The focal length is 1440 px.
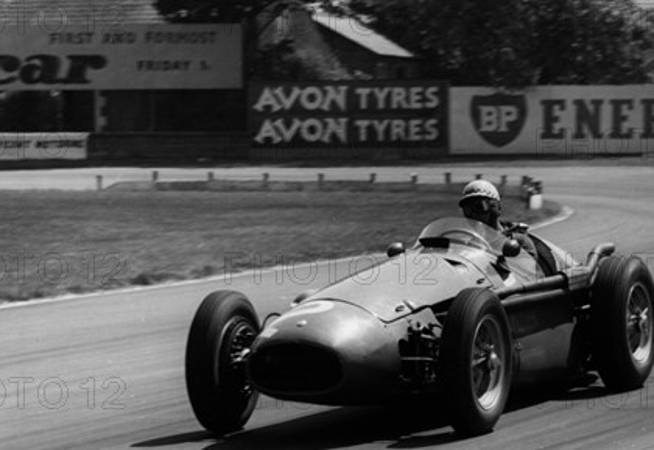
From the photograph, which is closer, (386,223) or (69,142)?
(386,223)

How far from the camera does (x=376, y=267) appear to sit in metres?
8.94

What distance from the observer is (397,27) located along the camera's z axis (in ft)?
164

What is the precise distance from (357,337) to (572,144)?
112 ft

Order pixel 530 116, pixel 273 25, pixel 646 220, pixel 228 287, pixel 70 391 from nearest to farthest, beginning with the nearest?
1. pixel 70 391
2. pixel 228 287
3. pixel 646 220
4. pixel 530 116
5. pixel 273 25

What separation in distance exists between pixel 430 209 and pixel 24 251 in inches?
326

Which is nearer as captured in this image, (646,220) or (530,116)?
(646,220)

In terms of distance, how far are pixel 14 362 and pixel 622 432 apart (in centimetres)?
518

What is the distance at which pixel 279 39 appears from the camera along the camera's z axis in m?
49.4

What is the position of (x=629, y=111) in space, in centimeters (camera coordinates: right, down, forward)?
(866, -325, 4089)

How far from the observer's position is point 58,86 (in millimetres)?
46779

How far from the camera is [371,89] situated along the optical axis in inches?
1656

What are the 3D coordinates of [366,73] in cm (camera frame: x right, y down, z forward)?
(169, -645, 6146)

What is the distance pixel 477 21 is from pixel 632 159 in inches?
378

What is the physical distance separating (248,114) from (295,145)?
1.97 m

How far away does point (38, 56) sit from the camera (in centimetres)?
4678

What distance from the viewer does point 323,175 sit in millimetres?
33257

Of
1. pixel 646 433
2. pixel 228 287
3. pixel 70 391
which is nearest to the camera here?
pixel 646 433

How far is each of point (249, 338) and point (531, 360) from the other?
5.84 ft

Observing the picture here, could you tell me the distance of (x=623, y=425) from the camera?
8.71m

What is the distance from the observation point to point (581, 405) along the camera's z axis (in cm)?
928

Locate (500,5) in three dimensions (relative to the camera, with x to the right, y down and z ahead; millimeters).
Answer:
(5536, -7004, 45705)
